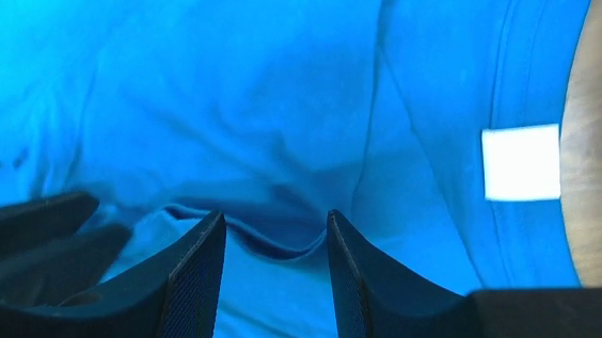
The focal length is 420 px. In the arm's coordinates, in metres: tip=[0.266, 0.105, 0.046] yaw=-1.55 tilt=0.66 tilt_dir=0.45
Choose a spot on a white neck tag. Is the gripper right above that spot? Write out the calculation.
White neck tag: at (521, 159)
Where the gripper would land: (297, 193)
Gap right in the image ≈ 0.081 m
Gap up in the image ≈ 0.020 m
Image right, in the arm's axes = (cos(yaw), sin(yaw)) = (cos(-1.55), sin(-1.55)) = (0.021, -1.000)
Image up, in the arm's axes = (-sin(yaw), cos(yaw)) = (1.000, 0.021)
Move = gap right · image right + gap up · image up = 0.081 · (0.021, -1.000) + 0.020 · (1.000, 0.021) = (0.022, -0.081) m
New position = tip + move = (0.266, 0.105) + (0.022, -0.081) = (0.288, 0.024) m
Distance to move = √(0.022² + (-0.081)²) = 0.084 m
Lined up (within 0.02 m)? 0.084 ≥ 0.02, so no
